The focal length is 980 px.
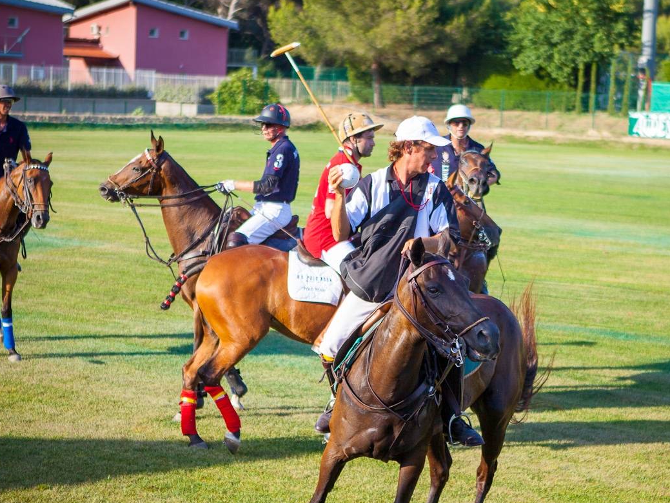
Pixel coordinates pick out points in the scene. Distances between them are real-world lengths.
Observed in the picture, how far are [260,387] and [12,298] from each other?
18.3 ft

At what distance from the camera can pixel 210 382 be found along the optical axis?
28.5ft

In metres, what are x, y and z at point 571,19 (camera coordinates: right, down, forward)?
(15.19, -14.87, 62.79)

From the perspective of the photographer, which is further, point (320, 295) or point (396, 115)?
point (396, 115)

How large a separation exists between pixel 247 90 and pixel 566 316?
49.6 m

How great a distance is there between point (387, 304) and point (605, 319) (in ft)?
30.7

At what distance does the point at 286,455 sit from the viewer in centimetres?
867

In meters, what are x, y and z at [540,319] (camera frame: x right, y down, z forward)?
(3.01, 1.00, 14.23)

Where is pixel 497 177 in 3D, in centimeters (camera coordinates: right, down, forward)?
(209, -95, 1257)

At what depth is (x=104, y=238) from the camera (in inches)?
783

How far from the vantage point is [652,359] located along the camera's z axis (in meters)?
12.5

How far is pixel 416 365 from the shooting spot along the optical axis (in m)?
5.81

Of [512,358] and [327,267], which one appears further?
[327,267]

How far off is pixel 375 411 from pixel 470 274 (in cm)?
523

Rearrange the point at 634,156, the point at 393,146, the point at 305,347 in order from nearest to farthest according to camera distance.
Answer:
the point at 393,146, the point at 305,347, the point at 634,156

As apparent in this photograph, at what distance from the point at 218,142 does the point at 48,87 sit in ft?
56.4

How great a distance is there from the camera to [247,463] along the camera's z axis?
8439mm

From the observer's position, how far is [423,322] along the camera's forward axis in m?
5.66

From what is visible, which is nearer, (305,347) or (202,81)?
(305,347)

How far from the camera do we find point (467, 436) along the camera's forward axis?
615cm

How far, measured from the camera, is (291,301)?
8.59 m

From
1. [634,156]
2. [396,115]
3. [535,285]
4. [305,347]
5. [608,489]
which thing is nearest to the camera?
[608,489]

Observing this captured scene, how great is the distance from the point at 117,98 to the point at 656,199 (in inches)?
1534
